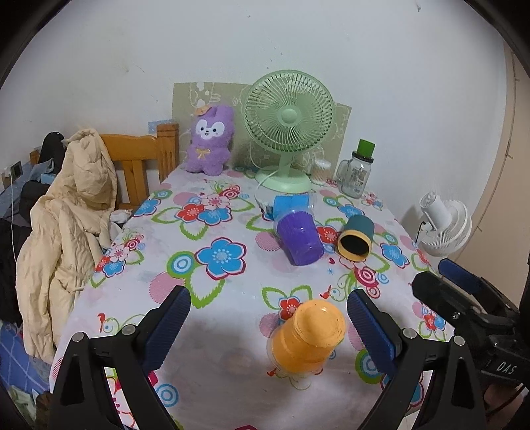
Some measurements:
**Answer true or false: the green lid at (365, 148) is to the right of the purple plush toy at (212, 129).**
True

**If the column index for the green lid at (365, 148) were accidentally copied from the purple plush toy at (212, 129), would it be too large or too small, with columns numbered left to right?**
Too small

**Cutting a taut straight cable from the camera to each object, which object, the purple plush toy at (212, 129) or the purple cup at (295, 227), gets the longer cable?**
The purple plush toy

